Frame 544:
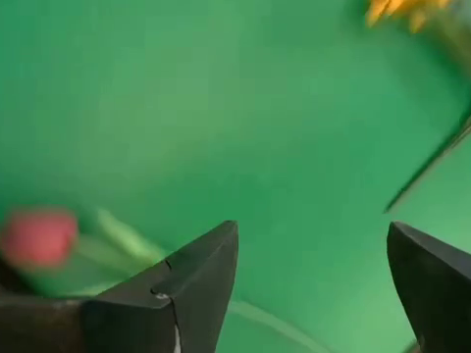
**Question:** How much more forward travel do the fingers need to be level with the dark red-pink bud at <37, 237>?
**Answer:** Roughly 9.3 cm.

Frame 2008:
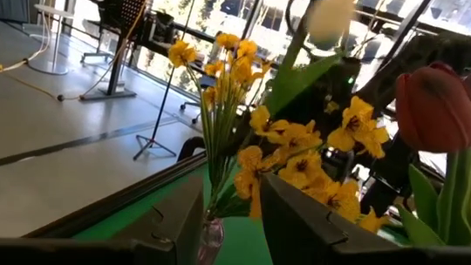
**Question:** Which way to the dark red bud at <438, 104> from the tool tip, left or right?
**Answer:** Right.

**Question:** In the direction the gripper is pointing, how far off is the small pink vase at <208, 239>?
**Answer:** Roughly 15.9 cm.

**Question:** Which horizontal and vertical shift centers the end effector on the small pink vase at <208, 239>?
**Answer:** Left 0.7 cm, down 16.6 cm.

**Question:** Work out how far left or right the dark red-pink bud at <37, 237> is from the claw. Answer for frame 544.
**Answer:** Left 17.3 cm.

